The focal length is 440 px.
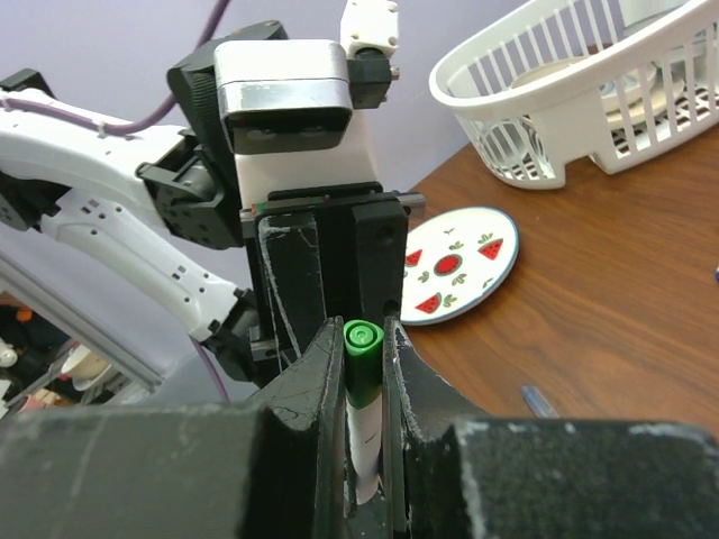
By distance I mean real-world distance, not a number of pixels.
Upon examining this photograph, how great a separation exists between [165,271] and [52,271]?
36.7 cm

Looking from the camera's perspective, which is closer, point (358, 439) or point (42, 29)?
point (358, 439)

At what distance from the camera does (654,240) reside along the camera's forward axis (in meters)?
0.438

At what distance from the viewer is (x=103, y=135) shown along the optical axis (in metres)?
0.323

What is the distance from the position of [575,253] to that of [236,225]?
0.371 meters

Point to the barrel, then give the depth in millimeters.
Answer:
[362, 432], 153 millimeters

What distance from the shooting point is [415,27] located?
0.737 meters

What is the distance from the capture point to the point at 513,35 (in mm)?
689

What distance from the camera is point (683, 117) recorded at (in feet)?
1.725

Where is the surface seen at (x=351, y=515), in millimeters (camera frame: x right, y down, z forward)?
(-7, 96, 176)

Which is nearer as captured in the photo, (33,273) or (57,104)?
(57,104)

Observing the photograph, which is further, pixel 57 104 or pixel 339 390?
pixel 57 104

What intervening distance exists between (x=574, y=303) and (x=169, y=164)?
1.254 ft

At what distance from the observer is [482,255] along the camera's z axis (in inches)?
21.78

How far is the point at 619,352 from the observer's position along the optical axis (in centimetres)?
37.7

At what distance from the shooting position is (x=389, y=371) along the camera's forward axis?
0.326 feet

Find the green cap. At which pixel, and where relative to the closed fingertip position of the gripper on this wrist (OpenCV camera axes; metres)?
(361, 359), offset (-0.001, 0.006, -0.025)

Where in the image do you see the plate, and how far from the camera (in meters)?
[461, 264], 0.565 meters

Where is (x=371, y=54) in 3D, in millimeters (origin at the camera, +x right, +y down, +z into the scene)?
(1, -77, 153)

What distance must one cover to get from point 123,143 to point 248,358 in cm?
25.6
